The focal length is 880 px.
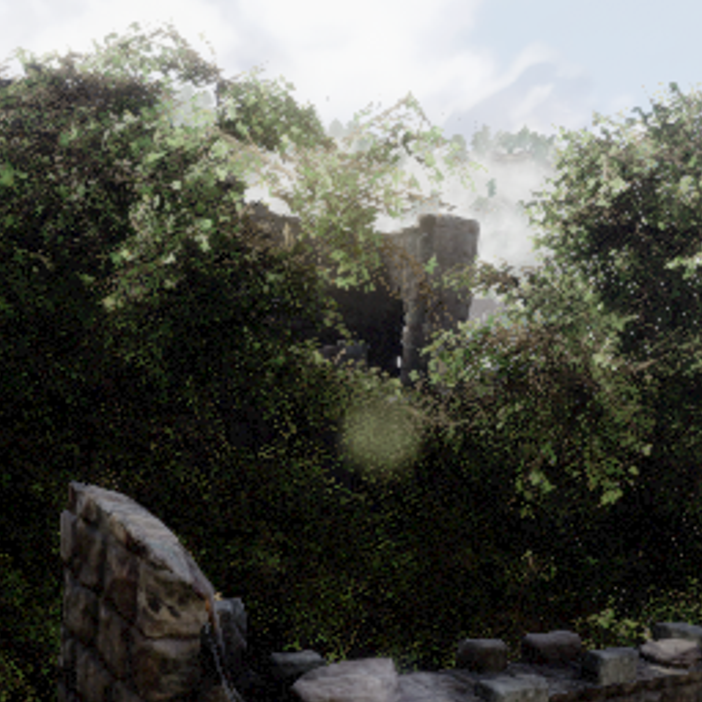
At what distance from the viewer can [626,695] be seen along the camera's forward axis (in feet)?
23.9

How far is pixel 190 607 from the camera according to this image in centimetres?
438

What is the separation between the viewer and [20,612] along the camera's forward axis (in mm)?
7434

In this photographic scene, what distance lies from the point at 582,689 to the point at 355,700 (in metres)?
2.48

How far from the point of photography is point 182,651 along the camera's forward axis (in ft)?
14.3

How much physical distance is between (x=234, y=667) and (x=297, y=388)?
19.8 ft

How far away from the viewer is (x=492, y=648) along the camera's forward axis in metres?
7.01

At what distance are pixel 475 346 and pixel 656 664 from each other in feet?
14.4

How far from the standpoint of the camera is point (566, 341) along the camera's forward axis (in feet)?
37.1

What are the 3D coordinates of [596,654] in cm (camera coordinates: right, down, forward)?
(215, 264, 716)

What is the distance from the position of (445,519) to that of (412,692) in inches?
269

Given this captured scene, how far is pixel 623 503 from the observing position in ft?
44.7

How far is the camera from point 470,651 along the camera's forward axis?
22.8ft

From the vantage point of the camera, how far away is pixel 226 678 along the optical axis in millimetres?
4529

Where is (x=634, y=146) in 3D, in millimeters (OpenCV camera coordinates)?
(3300, -2196, 10815)

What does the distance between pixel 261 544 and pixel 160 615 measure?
268 inches

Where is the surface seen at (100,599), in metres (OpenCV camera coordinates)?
(-1.40, 1.40, 4.76)
